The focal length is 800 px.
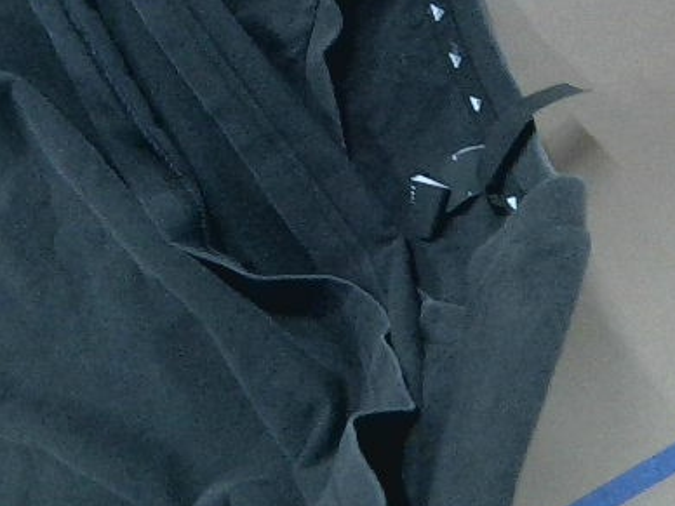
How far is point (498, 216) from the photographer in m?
0.298

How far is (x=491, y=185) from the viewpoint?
0.293m

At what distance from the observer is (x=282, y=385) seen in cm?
33.1

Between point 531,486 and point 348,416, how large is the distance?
0.082m

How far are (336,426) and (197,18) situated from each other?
0.174m

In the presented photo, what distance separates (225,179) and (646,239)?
17.0 centimetres

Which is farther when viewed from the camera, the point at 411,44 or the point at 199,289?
the point at 199,289

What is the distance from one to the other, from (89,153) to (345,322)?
13.0cm

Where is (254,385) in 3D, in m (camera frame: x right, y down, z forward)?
(-0.034, 0.054, 0.335)

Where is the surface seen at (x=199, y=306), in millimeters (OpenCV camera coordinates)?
(-58, 22, 339)

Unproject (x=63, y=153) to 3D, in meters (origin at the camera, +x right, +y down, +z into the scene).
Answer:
(-0.116, -0.042, 0.343)

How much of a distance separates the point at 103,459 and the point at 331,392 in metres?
0.120

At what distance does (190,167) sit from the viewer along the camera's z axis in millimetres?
339

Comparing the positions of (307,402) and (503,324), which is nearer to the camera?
(503,324)

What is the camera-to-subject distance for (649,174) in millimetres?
304

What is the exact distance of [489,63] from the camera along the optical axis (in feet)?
0.988

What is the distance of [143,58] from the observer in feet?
1.112

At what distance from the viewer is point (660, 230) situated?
1.004ft

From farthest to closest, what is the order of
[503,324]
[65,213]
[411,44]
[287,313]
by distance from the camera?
[65,213]
[287,313]
[411,44]
[503,324]

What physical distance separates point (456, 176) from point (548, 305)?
11.5 centimetres

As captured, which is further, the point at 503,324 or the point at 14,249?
the point at 14,249

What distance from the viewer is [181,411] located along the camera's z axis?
36.1 cm

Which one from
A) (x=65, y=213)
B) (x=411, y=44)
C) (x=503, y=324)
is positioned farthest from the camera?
(x=65, y=213)
